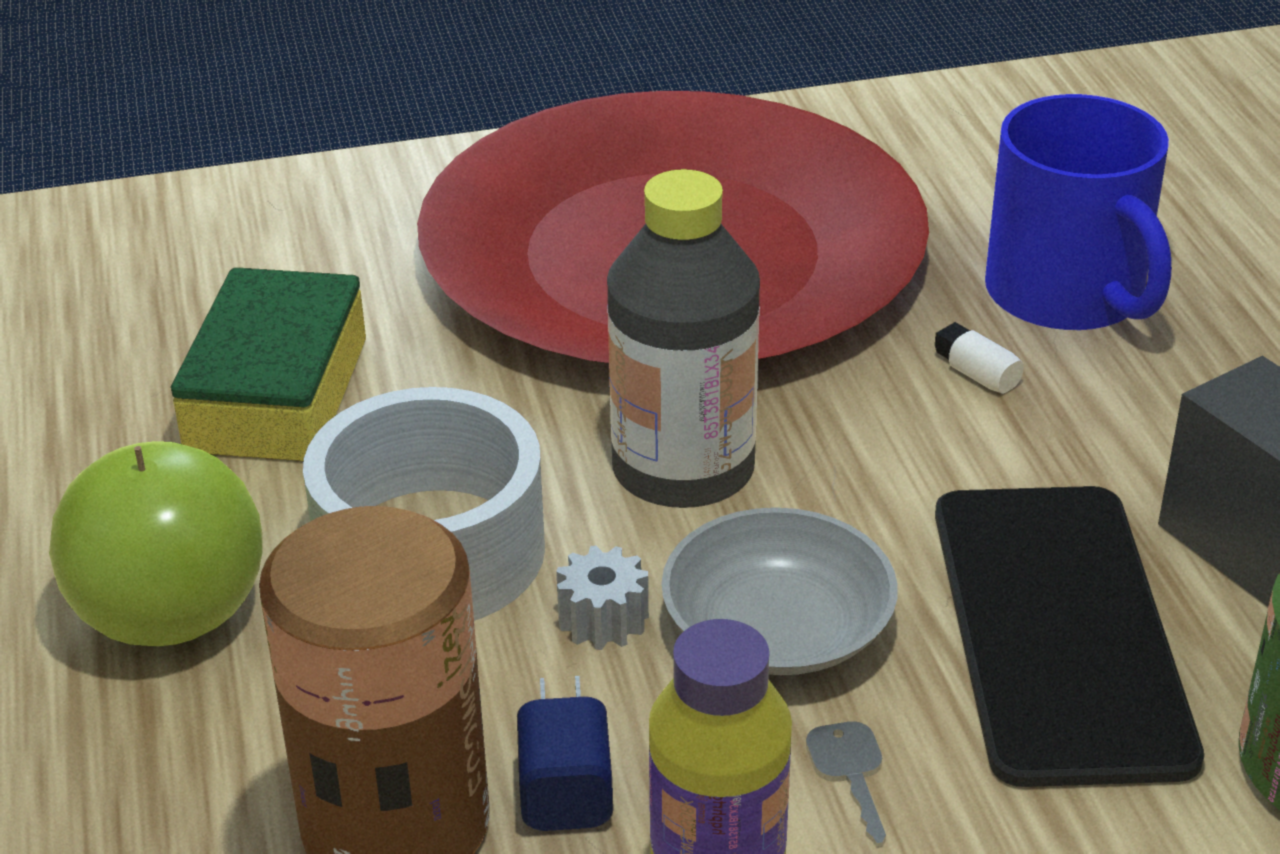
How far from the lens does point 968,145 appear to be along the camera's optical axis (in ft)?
3.592

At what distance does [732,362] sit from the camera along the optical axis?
0.830 metres

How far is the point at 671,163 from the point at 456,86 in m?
1.534

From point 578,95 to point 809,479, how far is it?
1.718 m

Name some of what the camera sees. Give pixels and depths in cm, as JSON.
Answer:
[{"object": "can", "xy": [378, 683], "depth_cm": 64.6}, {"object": "plate", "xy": [583, 202], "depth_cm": 104.8}]

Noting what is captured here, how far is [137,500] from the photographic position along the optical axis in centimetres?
76.5

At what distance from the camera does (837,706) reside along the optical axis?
2.550 ft

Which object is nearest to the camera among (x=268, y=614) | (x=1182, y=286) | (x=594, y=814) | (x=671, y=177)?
(x=268, y=614)

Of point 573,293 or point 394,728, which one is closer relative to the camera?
point 394,728

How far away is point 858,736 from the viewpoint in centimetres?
76.1

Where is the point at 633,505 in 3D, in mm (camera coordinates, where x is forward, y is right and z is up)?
(869, -3, -33)

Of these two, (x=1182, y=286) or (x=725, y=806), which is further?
(x=1182, y=286)

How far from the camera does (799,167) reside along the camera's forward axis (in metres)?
1.059

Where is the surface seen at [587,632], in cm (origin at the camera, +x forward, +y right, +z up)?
(80.4, -2.0, -7.9)

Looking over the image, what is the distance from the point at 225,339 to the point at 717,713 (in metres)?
0.348

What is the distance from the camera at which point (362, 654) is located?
0.637 meters

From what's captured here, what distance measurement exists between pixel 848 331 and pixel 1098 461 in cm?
13.8

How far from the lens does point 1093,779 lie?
742 mm
